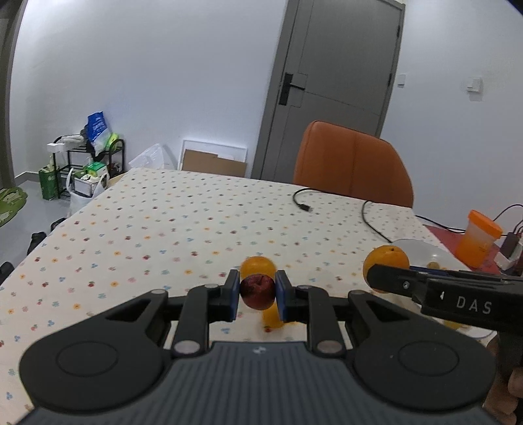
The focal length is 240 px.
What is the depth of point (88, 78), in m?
1.332
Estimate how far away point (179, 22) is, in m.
1.217
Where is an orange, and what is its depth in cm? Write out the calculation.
Pixel: (255, 264)
Edge pixels: (240, 268), (275, 267)
Size in the image = √((275 - 240)² + (268 - 267)²) = 35 px
Actual size ≈ 3.5 cm
Depth = focal length × actual size / size in the image = 240 × 3.5 / 35 = 24.0 cm
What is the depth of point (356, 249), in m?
0.353
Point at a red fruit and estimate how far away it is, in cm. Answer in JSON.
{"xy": [257, 288], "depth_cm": 12.7}
